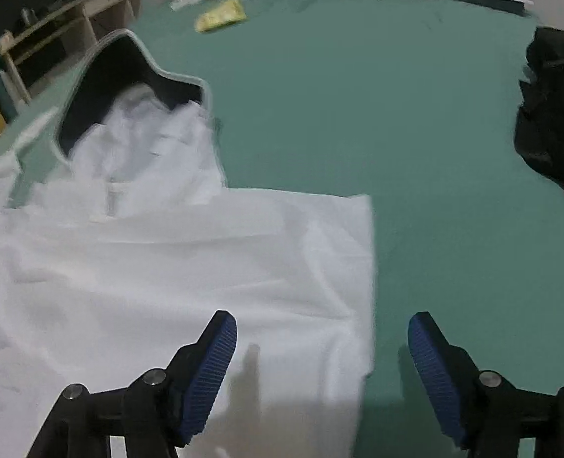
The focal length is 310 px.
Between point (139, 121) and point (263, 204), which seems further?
point (139, 121)

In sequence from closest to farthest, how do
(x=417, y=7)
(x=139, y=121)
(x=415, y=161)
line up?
(x=415, y=161), (x=139, y=121), (x=417, y=7)

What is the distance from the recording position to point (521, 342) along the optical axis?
0.399ft

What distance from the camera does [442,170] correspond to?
20.5 cm

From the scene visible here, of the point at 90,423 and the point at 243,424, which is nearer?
the point at 90,423

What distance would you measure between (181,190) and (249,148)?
73mm

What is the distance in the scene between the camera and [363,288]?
154mm

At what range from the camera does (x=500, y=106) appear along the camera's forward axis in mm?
249

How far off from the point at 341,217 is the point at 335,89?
0.588ft

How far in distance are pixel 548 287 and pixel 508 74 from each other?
0.330 meters

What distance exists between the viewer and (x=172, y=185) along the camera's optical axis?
0.695 feet

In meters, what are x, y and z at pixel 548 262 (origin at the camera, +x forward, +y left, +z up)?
(0.144, -0.171, -0.021)

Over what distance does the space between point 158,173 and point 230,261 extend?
0.352 feet

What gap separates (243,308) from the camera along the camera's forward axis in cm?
15.9

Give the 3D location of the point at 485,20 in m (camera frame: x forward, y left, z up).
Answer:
(0.468, -0.443, 0.495)

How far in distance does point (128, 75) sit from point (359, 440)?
420 mm

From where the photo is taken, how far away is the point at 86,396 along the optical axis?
67 millimetres

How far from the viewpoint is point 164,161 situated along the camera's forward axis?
0.811 feet

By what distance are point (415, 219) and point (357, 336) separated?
0.088 metres

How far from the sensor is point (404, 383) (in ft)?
0.417

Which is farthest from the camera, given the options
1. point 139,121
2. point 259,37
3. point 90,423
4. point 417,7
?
point 417,7

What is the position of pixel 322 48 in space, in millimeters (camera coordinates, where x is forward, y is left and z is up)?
(373, -48, 252)
